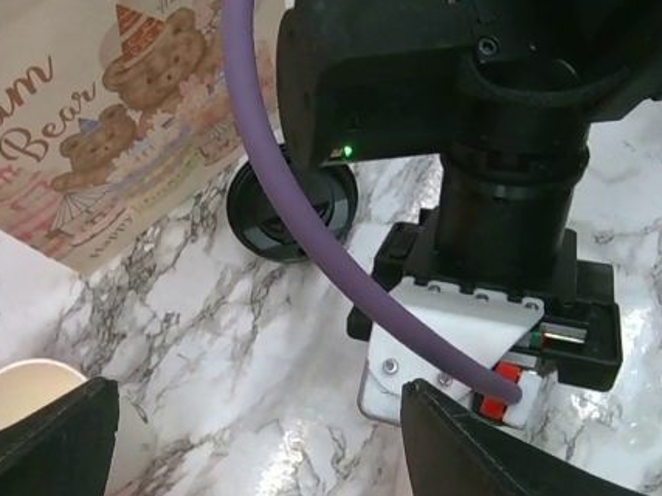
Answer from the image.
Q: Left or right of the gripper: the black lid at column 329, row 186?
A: Going by the photo, right.
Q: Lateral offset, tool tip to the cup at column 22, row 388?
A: Estimate: 0.141m left.
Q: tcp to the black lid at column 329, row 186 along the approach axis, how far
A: 0.269m in the pointing direction.
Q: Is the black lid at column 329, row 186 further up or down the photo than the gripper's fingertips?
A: The black lid at column 329, row 186 is further up in the photo.
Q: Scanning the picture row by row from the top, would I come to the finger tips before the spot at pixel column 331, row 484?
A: Yes.
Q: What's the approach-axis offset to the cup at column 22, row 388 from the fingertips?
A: Close to 0.106m.
